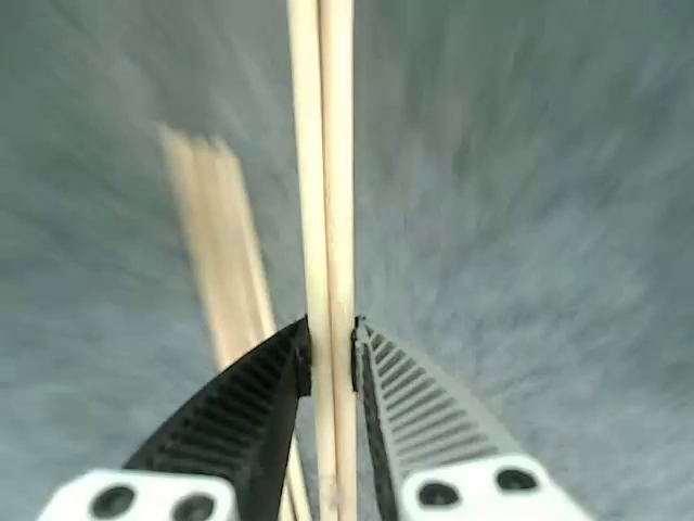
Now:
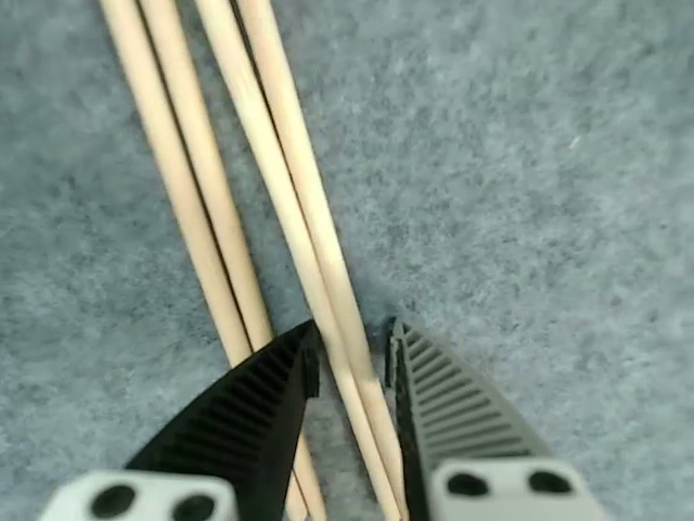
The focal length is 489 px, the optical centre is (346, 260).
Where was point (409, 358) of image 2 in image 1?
on the gripper
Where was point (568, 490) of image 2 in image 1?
on the gripper
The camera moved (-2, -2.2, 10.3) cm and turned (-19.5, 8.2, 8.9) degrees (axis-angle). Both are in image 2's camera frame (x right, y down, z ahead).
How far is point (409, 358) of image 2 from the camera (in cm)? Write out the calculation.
Same point in image 1: it moves with the camera, so can't triangulate
Depth ≈ 11.0 cm
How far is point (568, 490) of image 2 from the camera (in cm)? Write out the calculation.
Same point in image 1: it moves with the camera, so can't triangulate
Depth ≈ 7.4 cm
